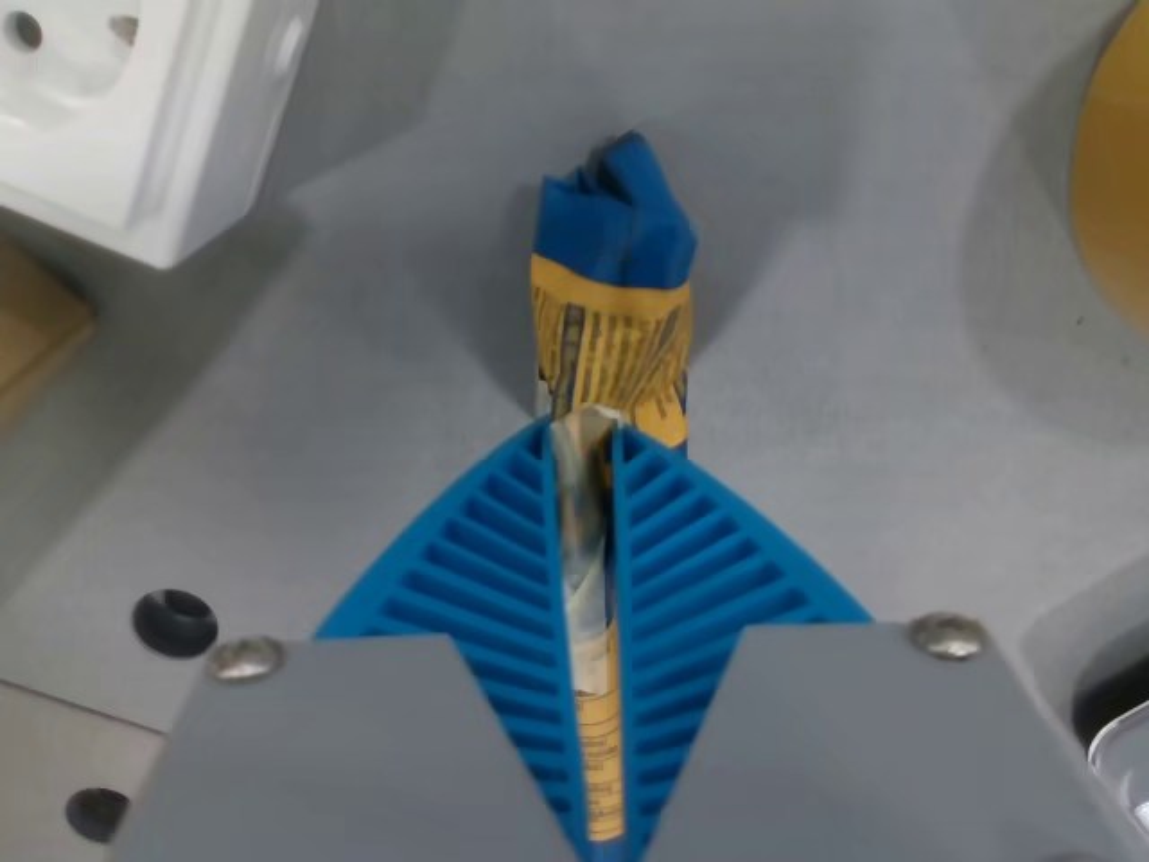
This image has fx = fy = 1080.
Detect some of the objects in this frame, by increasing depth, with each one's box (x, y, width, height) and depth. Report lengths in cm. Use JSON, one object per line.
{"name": "white power strip", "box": [0, 0, 318, 268], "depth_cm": 14.7}
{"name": "brown cardboard box", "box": [0, 242, 93, 185], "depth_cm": 19.4}

